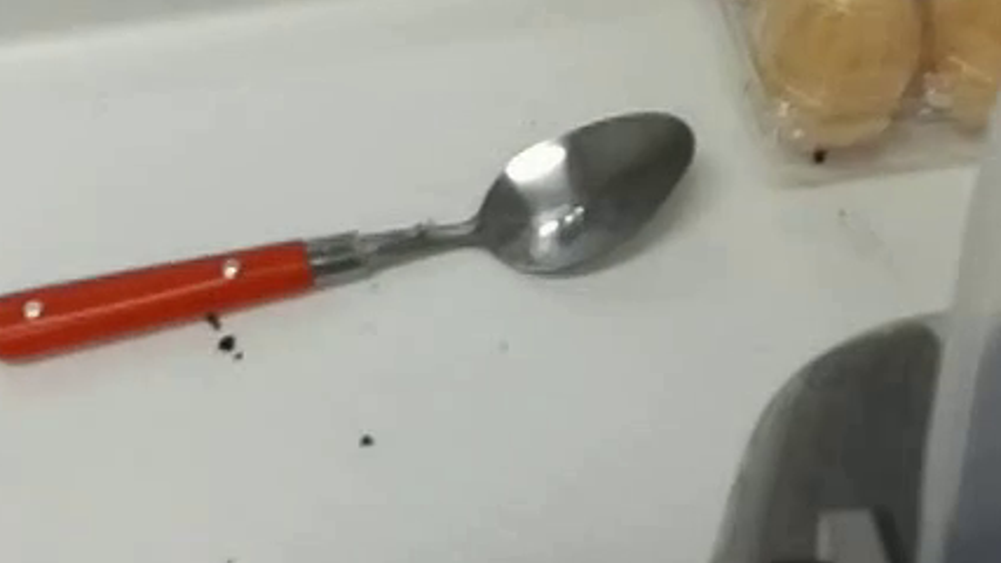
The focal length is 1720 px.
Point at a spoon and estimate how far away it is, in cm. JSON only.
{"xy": [179, 294], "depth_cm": 44.4}
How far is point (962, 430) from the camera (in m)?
0.17
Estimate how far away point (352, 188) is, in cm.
47.5
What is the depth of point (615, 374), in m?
0.46
